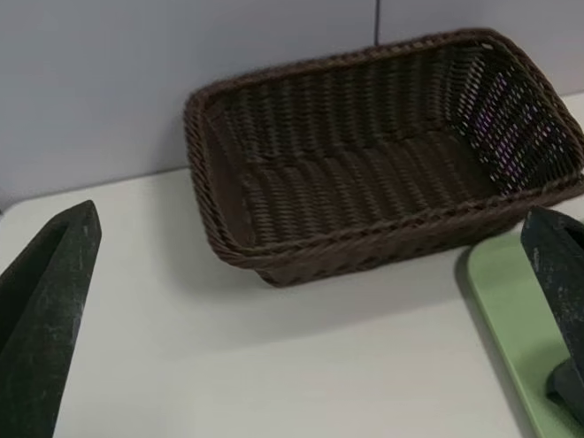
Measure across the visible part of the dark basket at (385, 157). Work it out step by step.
True size ≈ 29.8 cm
Edges: (195, 195), (570, 115)
Size in the image = √((570 − 195)² + (195 − 115)²) = 383 px
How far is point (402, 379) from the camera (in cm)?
43.9
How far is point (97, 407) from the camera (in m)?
0.452
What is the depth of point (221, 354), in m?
0.469
